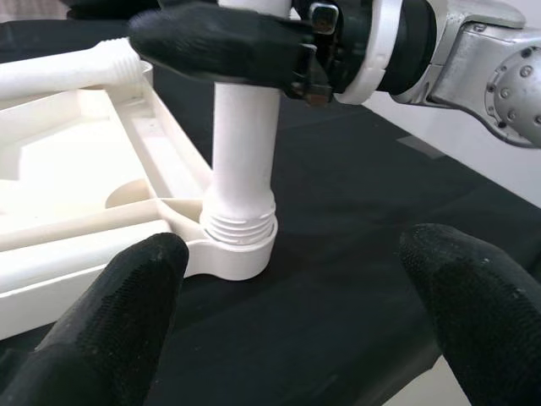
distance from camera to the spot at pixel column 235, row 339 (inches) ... 8.7
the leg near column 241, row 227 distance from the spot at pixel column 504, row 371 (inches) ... 7.1
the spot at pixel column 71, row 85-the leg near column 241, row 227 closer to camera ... leg near column 241, row 227
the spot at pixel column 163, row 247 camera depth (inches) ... 3.4
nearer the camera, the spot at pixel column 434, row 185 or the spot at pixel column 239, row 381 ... spot at pixel column 239, row 381
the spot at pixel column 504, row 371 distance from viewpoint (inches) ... 2.5
